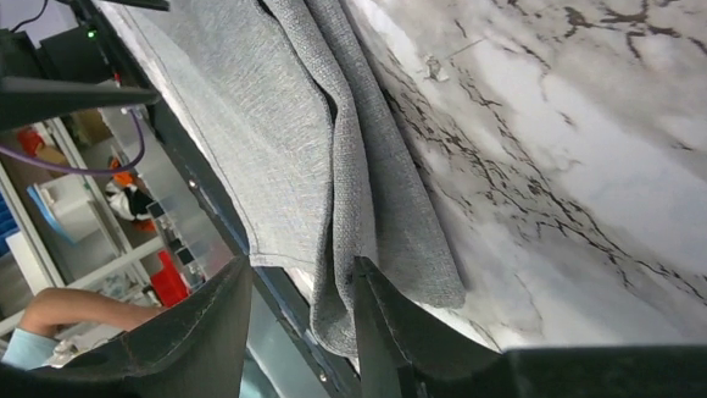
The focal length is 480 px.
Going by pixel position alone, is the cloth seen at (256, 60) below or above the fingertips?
Above
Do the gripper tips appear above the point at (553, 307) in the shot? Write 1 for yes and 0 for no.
1
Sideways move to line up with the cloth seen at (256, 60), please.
Left 22 millimetres
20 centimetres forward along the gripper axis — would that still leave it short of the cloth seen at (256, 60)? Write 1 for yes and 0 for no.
0
